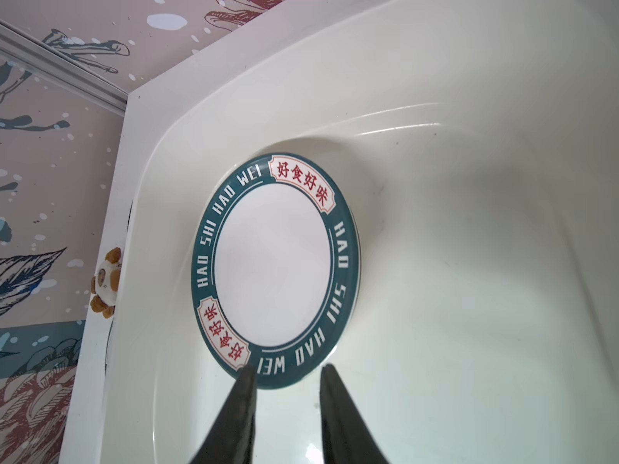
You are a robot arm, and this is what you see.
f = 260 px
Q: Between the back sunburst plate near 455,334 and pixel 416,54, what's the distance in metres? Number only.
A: not found
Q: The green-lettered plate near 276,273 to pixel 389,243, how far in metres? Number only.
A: 0.09
